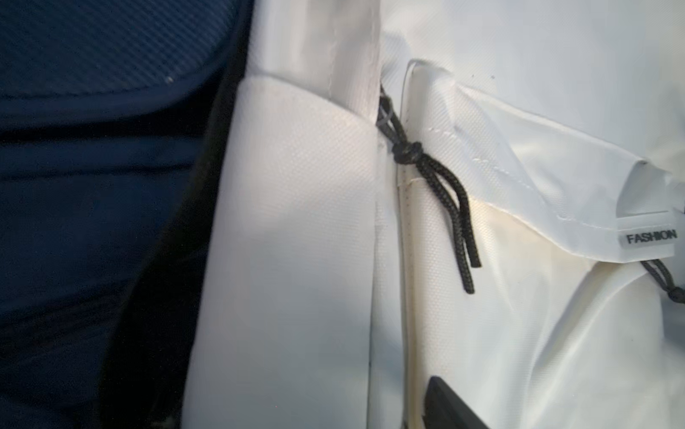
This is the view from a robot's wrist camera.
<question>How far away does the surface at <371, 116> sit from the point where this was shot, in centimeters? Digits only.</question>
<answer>9.0</answer>
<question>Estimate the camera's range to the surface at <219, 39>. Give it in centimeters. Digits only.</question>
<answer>7.5</answer>
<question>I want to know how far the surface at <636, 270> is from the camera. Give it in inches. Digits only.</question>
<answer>8.5</answer>
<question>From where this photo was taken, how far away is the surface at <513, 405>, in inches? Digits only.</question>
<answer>6.8</answer>
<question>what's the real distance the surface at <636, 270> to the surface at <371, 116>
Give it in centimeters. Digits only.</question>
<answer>23.5</answer>
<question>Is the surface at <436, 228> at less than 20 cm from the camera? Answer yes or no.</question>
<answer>Yes</answer>
